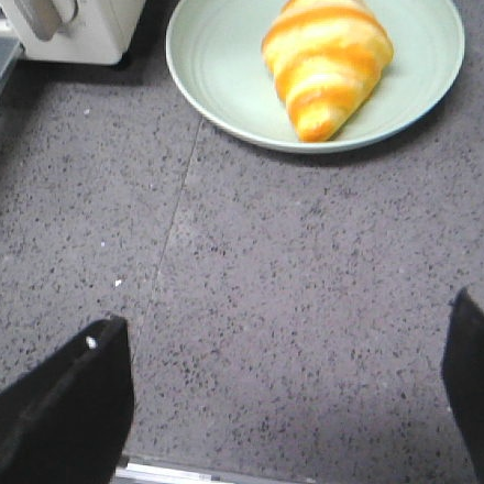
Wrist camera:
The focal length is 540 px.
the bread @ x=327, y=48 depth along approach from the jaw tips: 24.1 cm
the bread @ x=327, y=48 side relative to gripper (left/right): Right
